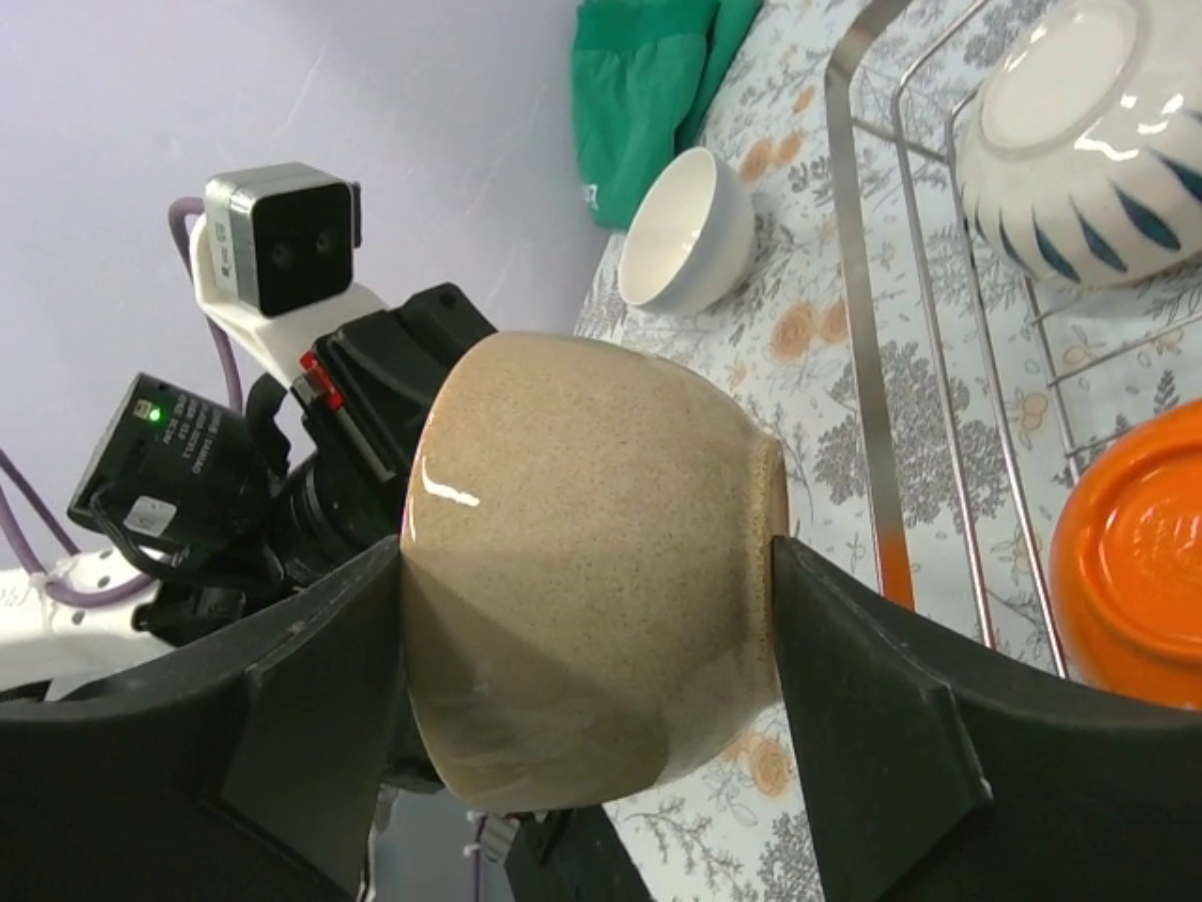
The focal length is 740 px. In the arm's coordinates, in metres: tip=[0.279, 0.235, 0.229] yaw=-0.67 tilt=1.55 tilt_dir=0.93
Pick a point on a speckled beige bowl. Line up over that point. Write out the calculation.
Speckled beige bowl: pixel (598, 502)
Where the gripper would land: (594, 554)
Error right in the image ≈ 0.018 m
Error up in the image ≈ -0.001 m
Image right, in the arm's axes = (cos(yaw), sin(yaw)) = (cos(-0.67), sin(-0.67)) = (0.784, -0.621)
Image up, in the arm's axes = (-sin(yaw), cos(yaw)) = (0.621, 0.784)
Move = error right · image right + error up · image up = 0.018 · (0.784, -0.621) + (-0.001) · (0.621, 0.784) = (0.013, -0.012) m
New position = tip + move = (0.279, 0.235) + (0.013, -0.012) = (0.292, 0.223) m
Distance to move = √(0.013² + (-0.012)²) = 0.018 m
Lined up already (within 0.02 m)? 0.018 < 0.02, so yes
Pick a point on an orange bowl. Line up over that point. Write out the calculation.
Orange bowl: pixel (1129, 530)
Where the gripper would land: (594, 554)
Error right in the image ≈ 0.047 m
Error up in the image ≈ 0.023 m
Image right, in the arm's axes = (cos(yaw), sin(yaw)) = (cos(-0.67), sin(-0.67)) = (0.784, -0.621)
Image up, in the arm's axes = (-sin(yaw), cos(yaw)) = (0.621, 0.784)
Move = error right · image right + error up · image up = 0.047 · (0.784, -0.621) + 0.023 · (0.621, 0.784) = (0.051, -0.011) m
New position = tip + move = (0.279, 0.235) + (0.051, -0.011) = (0.330, 0.224) m
Distance to move = √(0.051² + (-0.011)²) = 0.052 m
Lined up already (within 0.02 m)? 0.052 ≥ 0.02, so no
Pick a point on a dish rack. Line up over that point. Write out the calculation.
Dish rack: pixel (1086, 365)
Where the gripper would land: (594, 554)
Error right in the image ≈ 0.042 m
Error up in the image ≈ 0.113 m
Image right, in the arm's axes = (cos(yaw), sin(yaw)) = (cos(-0.67), sin(-0.67)) = (0.784, -0.621)
Image up, in the arm's axes = (-sin(yaw), cos(yaw)) = (0.621, 0.784)
Move = error right · image right + error up · image up = 0.042 · (0.784, -0.621) + 0.113 · (0.621, 0.784) = (0.103, 0.063) m
New position = tip + move = (0.279, 0.235) + (0.103, 0.063) = (0.382, 0.298) m
Distance to move = √(0.103² + 0.063²) = 0.121 m
Lined up already (within 0.02 m)? 0.121 ≥ 0.02, so no
